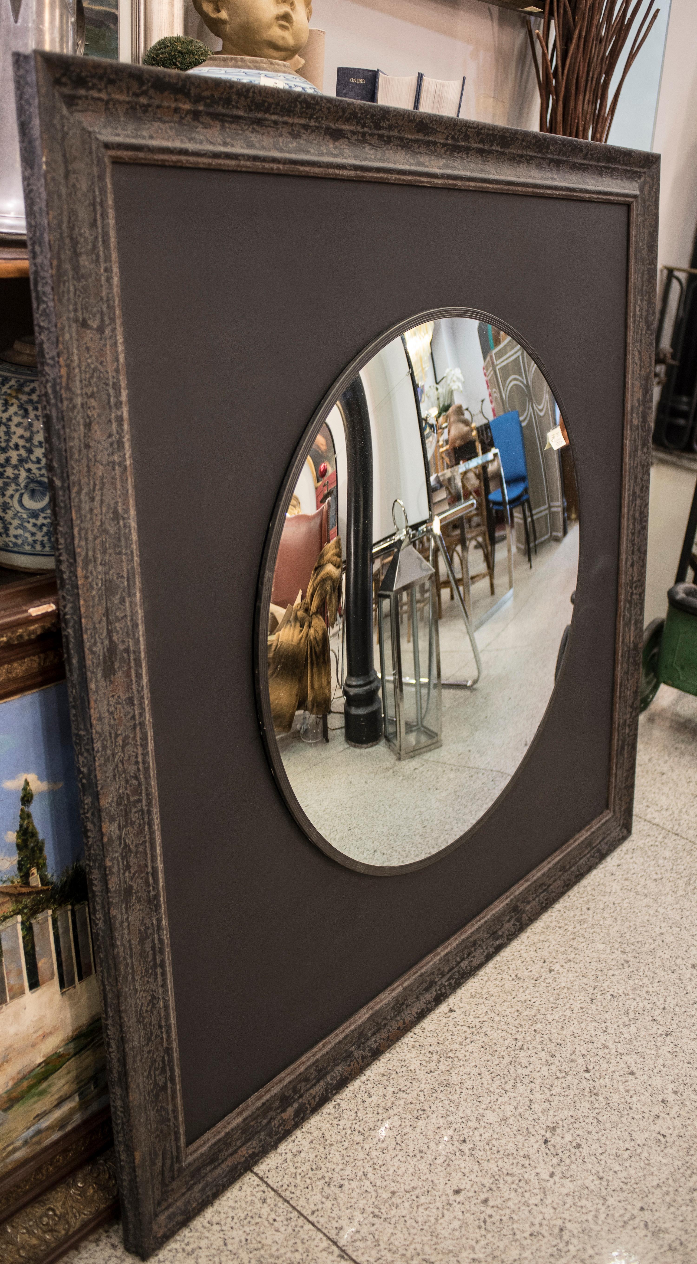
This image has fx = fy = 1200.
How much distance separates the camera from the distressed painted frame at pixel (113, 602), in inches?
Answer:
About 51.4 inches
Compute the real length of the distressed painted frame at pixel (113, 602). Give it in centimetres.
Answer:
About 130.0 centimetres
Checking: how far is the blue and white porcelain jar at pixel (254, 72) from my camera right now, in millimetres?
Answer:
About 1464 millimetres
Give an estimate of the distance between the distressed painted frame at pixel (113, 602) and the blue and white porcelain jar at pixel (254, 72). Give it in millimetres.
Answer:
About 686 millimetres
